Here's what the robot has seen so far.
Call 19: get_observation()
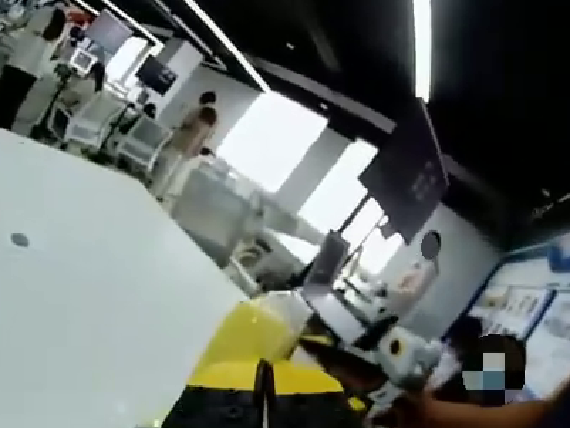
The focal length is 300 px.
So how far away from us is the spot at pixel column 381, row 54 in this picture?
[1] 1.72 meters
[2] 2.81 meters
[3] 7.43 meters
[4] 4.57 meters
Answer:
[2] 2.81 meters
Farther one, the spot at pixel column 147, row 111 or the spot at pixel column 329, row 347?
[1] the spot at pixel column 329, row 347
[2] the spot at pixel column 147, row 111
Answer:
[2] the spot at pixel column 147, row 111
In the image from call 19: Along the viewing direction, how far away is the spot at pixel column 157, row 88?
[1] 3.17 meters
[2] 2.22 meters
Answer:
[1] 3.17 meters
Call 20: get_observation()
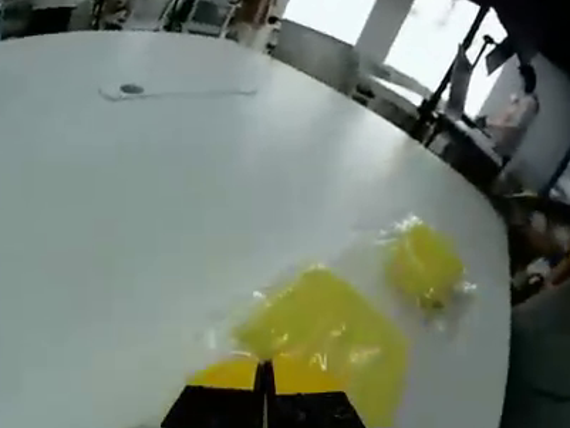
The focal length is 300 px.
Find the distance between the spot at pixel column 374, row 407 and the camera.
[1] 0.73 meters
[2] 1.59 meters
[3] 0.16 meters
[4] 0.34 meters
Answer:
[3] 0.16 meters
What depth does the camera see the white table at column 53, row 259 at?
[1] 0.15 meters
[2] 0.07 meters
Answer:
[1] 0.15 meters
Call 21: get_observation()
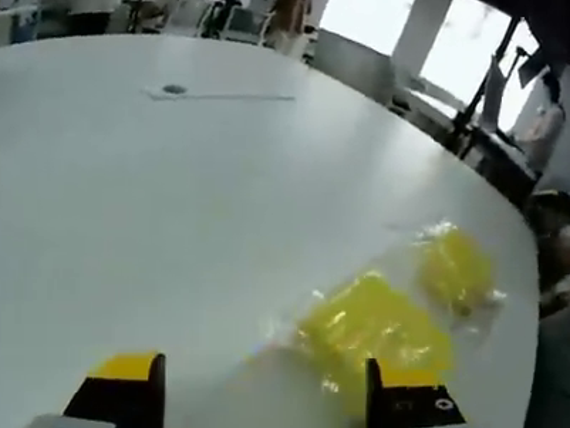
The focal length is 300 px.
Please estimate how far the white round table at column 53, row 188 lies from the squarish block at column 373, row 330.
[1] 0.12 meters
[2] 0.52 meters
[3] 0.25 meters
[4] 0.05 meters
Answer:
[3] 0.25 meters
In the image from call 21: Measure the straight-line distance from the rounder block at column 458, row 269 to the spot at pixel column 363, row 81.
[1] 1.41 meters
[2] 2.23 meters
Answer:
[1] 1.41 meters
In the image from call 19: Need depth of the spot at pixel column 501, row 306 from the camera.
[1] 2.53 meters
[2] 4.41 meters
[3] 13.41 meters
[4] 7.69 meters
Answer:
[1] 2.53 meters
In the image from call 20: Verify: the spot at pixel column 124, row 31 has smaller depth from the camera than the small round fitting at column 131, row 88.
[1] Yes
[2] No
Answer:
[2] No
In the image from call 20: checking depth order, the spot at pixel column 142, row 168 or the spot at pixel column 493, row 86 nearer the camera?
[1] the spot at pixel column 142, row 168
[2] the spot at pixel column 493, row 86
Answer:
[1] the spot at pixel column 142, row 168
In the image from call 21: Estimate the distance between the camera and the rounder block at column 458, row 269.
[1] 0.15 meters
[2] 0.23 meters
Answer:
[2] 0.23 meters
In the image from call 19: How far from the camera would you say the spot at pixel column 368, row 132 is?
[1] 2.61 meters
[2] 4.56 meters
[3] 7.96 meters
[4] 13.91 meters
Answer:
[2] 4.56 meters
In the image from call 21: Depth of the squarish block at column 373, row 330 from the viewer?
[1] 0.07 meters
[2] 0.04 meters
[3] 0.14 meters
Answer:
[3] 0.14 meters
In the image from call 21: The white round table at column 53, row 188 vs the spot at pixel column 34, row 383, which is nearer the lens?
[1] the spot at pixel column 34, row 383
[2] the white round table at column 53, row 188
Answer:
[1] the spot at pixel column 34, row 383
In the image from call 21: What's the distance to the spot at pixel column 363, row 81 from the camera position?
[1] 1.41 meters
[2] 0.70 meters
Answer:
[1] 1.41 meters
